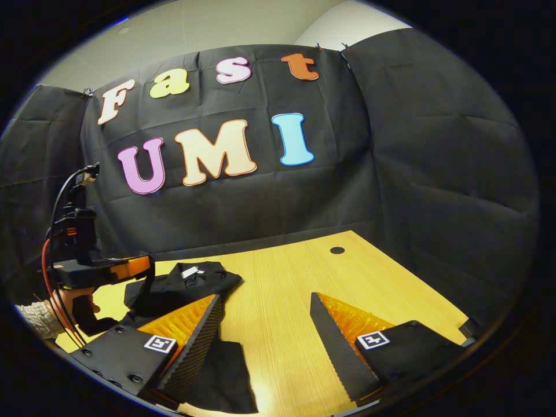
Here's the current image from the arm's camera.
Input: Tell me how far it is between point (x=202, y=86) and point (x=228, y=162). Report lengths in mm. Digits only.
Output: 519
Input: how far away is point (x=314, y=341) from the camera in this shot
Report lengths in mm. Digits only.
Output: 263
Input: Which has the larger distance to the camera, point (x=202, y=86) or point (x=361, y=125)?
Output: point (x=361, y=125)
